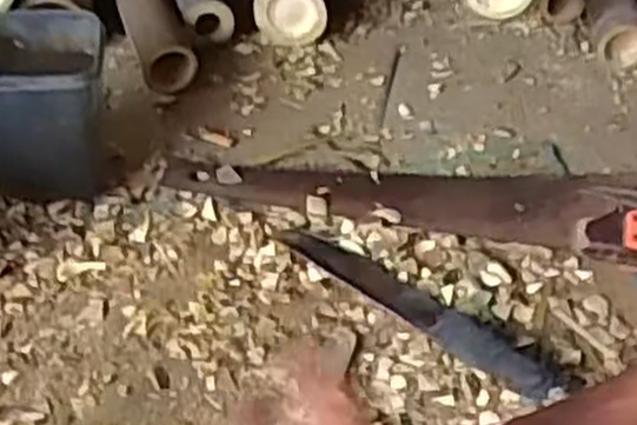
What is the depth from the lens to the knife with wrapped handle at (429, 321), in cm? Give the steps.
Opposite edges: (292, 230), (562, 398)
True span parallel to the image plane ≈ 25.0 cm
Span in pixels = sqrt((562 - 292)^2 + (398 - 230)^2) = 318 px
Focal length ≈ 930 px
Depth = focal length * true span / span in pixels = 930 * 25.0 / 318 = 73.1 cm
